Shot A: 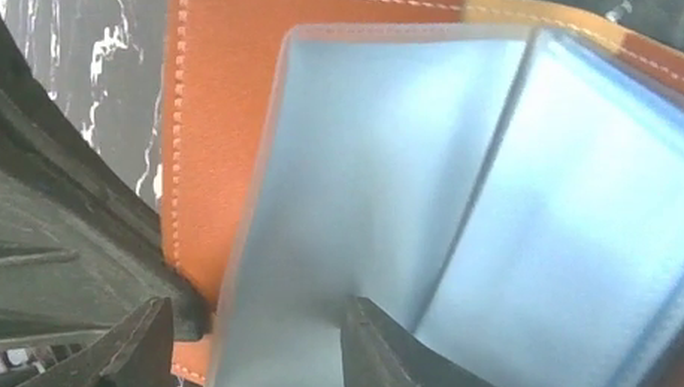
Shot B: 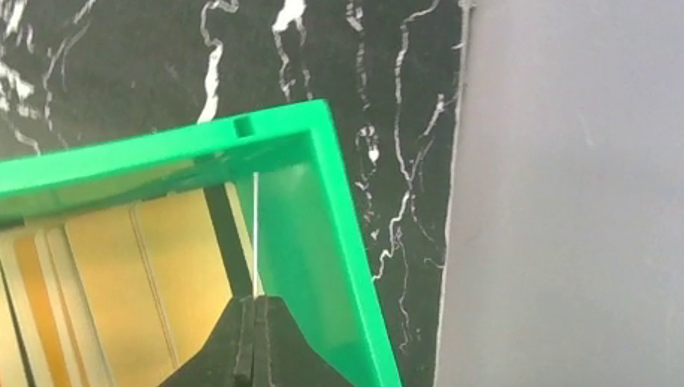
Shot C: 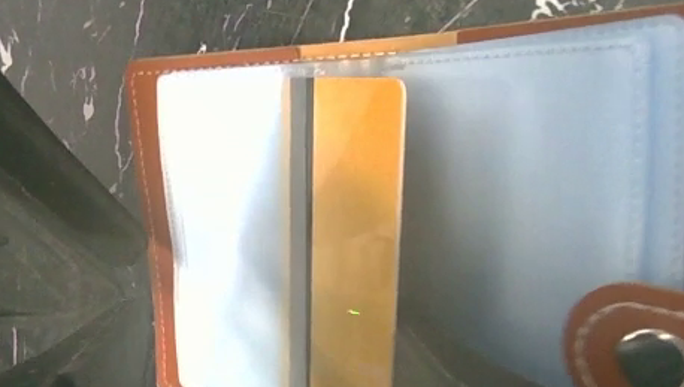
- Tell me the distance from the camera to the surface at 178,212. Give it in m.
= 0.176
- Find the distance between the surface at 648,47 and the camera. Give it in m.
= 0.102
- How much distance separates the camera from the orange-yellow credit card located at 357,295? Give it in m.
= 0.130
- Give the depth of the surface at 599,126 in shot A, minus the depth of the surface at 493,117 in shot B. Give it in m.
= -0.271
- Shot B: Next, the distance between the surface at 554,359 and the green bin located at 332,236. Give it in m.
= 0.158
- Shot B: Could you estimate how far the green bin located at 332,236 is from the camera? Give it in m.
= 0.235
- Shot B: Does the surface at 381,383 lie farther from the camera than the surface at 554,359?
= no
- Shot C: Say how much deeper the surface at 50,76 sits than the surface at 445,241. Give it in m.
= 0.101
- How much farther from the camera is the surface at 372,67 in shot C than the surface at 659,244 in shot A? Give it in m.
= 0.021
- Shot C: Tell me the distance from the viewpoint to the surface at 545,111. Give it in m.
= 0.112
